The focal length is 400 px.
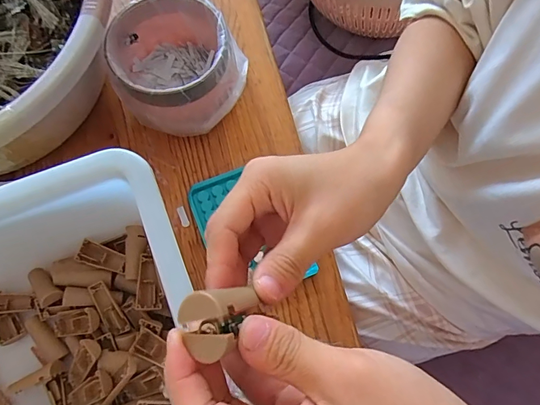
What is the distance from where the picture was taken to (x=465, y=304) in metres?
0.391

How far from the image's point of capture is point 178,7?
417 millimetres

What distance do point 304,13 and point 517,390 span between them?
0.569 meters

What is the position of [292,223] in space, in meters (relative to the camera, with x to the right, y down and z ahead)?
(0.011, 0.010, 0.200)

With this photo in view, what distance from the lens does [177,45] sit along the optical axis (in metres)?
0.463

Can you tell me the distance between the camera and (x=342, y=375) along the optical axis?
147 millimetres

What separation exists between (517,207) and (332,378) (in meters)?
0.197

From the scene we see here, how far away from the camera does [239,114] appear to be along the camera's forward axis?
0.454m

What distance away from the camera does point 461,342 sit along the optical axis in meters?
0.414

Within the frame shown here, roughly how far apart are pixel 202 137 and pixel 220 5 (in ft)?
0.610

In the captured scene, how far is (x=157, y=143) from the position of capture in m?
0.442

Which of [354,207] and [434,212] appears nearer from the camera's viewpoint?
[354,207]

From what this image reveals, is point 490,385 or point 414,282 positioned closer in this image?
point 414,282

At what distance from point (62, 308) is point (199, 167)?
18.9 centimetres

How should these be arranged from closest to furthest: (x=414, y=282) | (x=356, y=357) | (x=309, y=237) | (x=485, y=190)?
(x=356, y=357) < (x=309, y=237) < (x=485, y=190) < (x=414, y=282)

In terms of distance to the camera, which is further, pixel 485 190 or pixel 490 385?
pixel 490 385

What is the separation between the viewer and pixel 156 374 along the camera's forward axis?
31.9cm

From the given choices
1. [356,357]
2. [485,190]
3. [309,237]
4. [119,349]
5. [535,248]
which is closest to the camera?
[356,357]

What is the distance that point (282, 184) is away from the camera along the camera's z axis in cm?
19.9

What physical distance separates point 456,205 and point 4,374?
1.419ft

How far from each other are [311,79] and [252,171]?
1.357 ft

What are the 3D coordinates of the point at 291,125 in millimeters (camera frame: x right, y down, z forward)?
(25, -86, 453)

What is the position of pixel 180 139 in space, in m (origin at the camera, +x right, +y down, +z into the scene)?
(-0.098, -0.069, 0.442)
